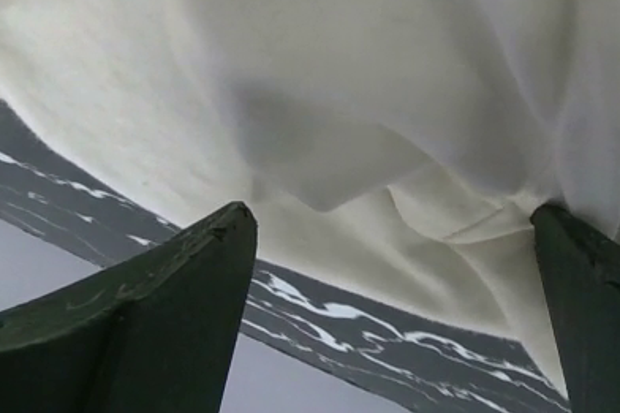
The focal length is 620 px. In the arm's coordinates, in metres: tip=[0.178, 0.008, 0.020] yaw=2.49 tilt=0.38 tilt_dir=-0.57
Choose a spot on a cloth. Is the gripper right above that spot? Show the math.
Cloth: pixel (393, 0)
Going straight down, the gripper lands at: (398, 208)
Error right in the image ≈ -0.007 m
Error up in the image ≈ 0.052 m
Image right, in the arm's axes = (cos(yaw), sin(yaw)) = (cos(2.49), sin(2.49)) = (-0.795, 0.606)
Image up, in the arm's axes = (-sin(yaw), cos(yaw)) = (-0.606, -0.795)
Move = error right * image right + error up * image up = -0.007 * (-0.795, 0.606) + 0.052 * (-0.606, -0.795) = (-0.026, -0.046) m
Target = tip + move = (0.178, 0.008) + (-0.026, -0.046) = (0.152, -0.038) m
Distance to move = sqrt((-0.026)^2 + (-0.046)^2) = 0.053 m
Lined up (within 0.02 m)? 0.053 >= 0.02, so no
